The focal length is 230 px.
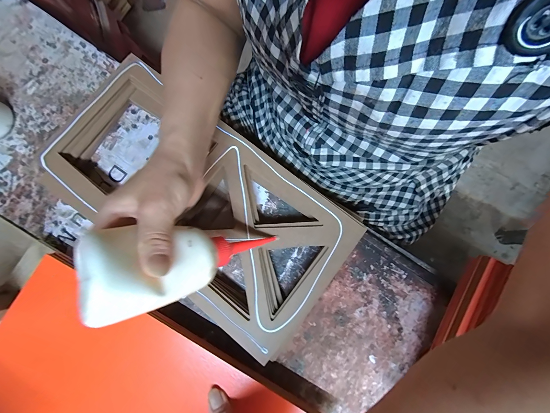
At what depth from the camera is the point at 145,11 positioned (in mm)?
1236

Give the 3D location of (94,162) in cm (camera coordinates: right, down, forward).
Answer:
(-26.9, -6.6, 34.8)

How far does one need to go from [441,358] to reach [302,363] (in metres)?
0.194

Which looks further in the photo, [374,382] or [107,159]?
[107,159]

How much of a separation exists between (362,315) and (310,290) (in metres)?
0.085

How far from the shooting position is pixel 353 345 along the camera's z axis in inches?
11.50

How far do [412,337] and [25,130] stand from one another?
62.9cm

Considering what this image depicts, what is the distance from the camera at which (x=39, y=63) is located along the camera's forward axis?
1.238ft

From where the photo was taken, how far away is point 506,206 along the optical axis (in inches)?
38.74

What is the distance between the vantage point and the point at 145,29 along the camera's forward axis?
4.020 ft

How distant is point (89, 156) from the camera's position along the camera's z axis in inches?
13.58

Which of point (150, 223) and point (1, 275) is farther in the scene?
point (1, 275)

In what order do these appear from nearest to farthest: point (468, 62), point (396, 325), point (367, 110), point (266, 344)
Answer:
point (468, 62) < point (367, 110) < point (266, 344) < point (396, 325)

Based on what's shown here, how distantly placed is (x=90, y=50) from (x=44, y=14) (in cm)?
11.9

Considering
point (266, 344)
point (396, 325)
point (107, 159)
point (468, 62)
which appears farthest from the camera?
point (107, 159)

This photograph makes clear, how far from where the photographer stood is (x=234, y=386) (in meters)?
0.260

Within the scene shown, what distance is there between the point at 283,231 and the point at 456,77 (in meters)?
0.207

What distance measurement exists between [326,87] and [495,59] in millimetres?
87

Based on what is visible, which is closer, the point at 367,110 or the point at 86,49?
the point at 367,110

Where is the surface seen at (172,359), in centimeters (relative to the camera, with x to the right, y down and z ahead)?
(-11.7, 17.6, 26.9)

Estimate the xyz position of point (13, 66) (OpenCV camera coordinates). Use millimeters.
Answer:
(-425, -227, 380)

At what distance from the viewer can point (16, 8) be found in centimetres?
39.9

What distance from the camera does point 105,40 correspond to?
0.693m
